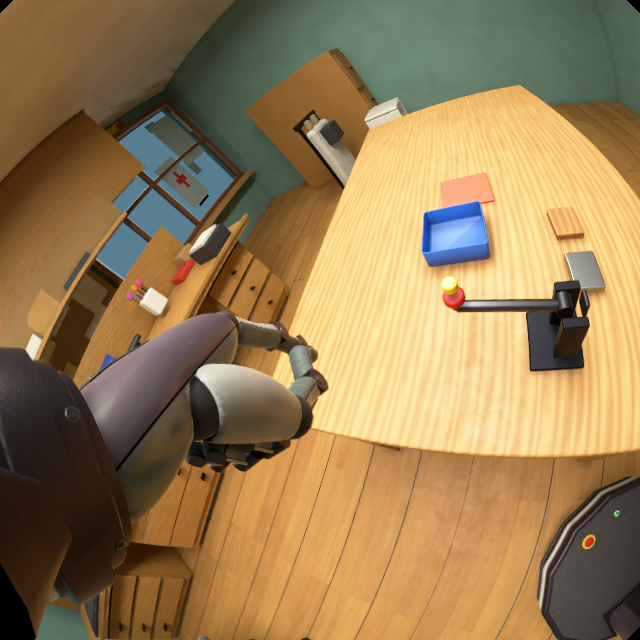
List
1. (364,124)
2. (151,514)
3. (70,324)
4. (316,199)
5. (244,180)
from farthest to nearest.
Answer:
(244,180), (316,199), (364,124), (70,324), (151,514)

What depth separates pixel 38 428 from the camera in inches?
0.95

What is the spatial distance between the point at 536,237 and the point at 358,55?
314.0cm

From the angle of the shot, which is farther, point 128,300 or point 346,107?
point 346,107

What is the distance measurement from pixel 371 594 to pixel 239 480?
1.126 meters

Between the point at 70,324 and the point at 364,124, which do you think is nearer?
the point at 70,324

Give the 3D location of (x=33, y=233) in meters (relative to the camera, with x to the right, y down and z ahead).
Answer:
(-2.295, -0.693, 1.162)

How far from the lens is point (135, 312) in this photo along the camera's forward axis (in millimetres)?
1780

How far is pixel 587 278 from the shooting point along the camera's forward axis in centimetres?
30.1

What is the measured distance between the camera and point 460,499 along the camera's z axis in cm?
81.2

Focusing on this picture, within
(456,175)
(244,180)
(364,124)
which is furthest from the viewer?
(244,180)

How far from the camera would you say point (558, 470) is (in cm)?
61.8

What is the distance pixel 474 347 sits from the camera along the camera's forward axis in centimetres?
41.5

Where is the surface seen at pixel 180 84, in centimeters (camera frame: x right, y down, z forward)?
(-205.4, -346.8, 245.4)

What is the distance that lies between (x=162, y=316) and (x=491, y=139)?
89.27 inches

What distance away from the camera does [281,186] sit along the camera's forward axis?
4034 mm

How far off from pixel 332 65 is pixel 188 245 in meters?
2.294

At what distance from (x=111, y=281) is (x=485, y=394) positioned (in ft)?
10.857

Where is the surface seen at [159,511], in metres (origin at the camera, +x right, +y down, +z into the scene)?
(-1.003, 1.197, 1.153)

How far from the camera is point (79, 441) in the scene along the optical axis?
3.3 cm

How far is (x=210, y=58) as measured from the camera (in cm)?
209.5

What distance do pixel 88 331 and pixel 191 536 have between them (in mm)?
2227

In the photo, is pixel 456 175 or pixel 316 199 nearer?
pixel 456 175
